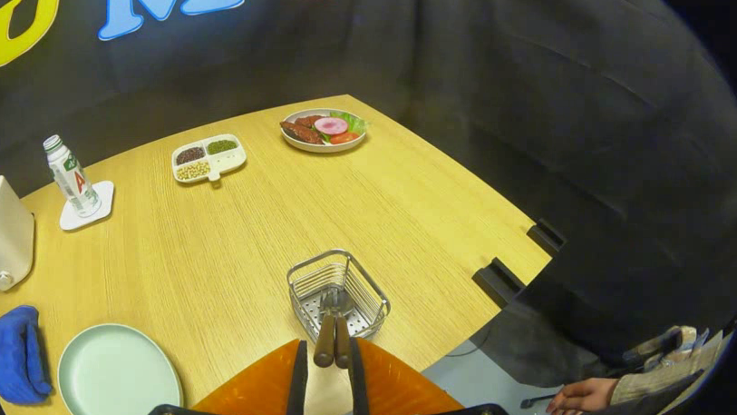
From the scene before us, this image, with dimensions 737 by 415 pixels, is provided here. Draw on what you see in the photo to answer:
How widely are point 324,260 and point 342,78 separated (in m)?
0.682

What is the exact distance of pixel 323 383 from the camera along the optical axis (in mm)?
256

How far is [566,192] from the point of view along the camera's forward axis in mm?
634

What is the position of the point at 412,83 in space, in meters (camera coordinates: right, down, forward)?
(0.145, -0.431, 0.833)

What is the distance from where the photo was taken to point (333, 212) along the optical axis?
0.466 meters

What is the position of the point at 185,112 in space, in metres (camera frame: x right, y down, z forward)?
(-0.446, -0.287, 0.609)

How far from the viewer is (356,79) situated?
83.1 cm

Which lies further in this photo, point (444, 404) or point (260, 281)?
point (260, 281)

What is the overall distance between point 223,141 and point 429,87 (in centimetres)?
58.7

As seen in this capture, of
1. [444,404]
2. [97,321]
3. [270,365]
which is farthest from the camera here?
[97,321]

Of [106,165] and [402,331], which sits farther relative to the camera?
[106,165]

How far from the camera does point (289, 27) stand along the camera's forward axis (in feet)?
2.014

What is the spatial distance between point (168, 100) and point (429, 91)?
70.5cm

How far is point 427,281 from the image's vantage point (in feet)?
1.240

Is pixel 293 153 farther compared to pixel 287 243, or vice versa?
pixel 293 153

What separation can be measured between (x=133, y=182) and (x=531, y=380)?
1.442 meters

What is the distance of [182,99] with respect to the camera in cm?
58.1

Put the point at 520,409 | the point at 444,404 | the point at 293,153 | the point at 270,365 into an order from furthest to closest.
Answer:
1. the point at 520,409
2. the point at 293,153
3. the point at 270,365
4. the point at 444,404

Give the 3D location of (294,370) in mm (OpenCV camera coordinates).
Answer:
(-28, 75, 100)

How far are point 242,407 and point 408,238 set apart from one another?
0.380 meters

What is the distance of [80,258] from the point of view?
1.028 feet

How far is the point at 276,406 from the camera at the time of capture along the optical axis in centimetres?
7.3

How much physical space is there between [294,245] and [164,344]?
0.237 m
